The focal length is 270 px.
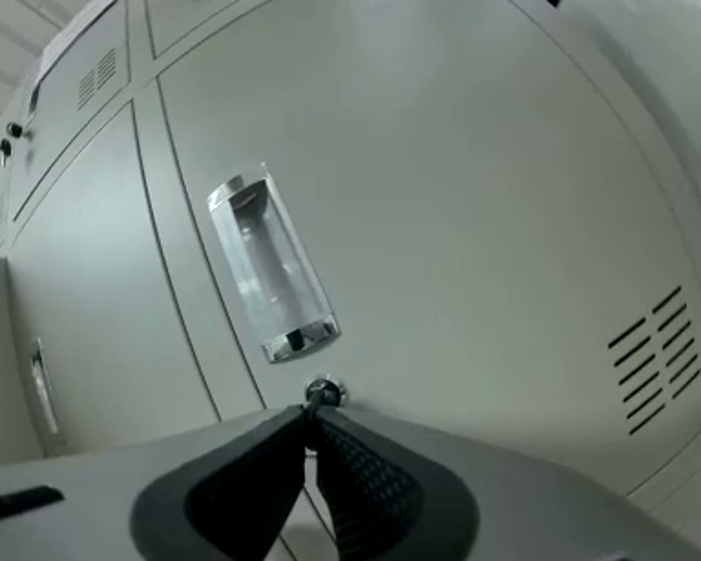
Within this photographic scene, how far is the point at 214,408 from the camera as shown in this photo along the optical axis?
145 mm

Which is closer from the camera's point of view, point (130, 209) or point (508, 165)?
point (508, 165)

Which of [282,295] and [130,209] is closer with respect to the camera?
[282,295]

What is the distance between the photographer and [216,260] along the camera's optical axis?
0.494ft

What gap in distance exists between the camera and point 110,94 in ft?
0.597

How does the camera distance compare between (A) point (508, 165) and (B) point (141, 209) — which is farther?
(B) point (141, 209)

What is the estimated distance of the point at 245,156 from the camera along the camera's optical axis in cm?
15.3

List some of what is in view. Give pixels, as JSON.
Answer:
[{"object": "small round lock knob", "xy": [322, 395]}]

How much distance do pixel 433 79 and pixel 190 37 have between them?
0.214m

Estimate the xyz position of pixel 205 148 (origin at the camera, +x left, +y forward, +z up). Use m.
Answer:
(0.095, 0.158, 0.089)

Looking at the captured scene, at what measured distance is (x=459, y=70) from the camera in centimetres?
13.9

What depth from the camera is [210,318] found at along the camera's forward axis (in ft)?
0.488

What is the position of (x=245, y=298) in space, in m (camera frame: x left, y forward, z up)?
(0.058, 0.146, -0.010)

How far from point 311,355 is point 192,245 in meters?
0.100

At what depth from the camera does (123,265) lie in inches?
6.35

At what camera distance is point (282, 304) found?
143 mm

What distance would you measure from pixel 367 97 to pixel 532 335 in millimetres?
156

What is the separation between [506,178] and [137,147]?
0.258 metres
